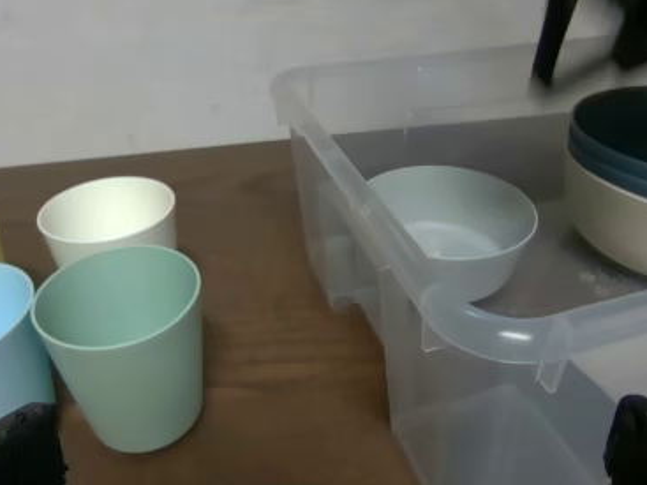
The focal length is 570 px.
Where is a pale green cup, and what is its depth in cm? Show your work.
Position in the image: (117, 313)
Opposite edges: (115, 249), (120, 450)
Apparent span = sqrt((120 - 115)**2 + (450 - 249)**2) = 201 px
Actual span ~ 10.1 cm
Depth = focal length * actual span / apparent span = 570 * 10.1 / 201 = 28.6 cm
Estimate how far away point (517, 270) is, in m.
0.405
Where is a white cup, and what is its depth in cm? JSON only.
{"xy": [113, 214], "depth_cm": 36.5}
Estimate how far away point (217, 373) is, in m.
0.336
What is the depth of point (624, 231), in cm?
36.3
